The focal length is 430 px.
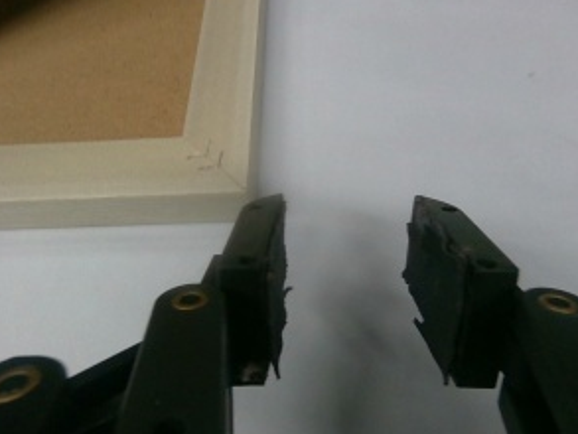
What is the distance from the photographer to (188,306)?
0.070 m

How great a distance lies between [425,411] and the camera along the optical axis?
4.52 inches

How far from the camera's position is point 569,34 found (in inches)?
7.09

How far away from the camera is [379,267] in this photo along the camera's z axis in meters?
0.136

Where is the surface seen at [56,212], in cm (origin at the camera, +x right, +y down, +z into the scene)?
(-7.8, -0.2, 14.5)

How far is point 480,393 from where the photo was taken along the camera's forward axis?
0.116 meters

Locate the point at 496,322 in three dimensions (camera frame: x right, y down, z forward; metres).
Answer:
(0.035, 0.018, 0.072)

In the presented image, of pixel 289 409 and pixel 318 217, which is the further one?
pixel 318 217

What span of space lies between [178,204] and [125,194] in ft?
0.056

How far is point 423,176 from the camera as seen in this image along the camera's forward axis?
0.151 m

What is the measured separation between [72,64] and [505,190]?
0.612 ft

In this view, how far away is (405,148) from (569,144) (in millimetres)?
60

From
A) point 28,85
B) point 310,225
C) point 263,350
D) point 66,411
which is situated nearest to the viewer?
point 66,411

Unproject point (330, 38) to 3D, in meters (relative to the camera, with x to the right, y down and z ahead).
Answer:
(0.018, -0.079, 0.189)

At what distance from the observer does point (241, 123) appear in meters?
0.150

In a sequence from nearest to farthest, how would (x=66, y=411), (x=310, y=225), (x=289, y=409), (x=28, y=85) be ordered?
(x=66, y=411) < (x=289, y=409) < (x=310, y=225) < (x=28, y=85)

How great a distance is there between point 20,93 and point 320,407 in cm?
17.5

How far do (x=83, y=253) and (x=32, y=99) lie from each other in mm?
82

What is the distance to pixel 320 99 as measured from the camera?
6.76 inches

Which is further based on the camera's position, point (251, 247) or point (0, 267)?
point (0, 267)

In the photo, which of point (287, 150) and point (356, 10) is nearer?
point (287, 150)

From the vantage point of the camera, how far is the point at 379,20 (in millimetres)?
192

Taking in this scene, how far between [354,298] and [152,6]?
0.555 feet
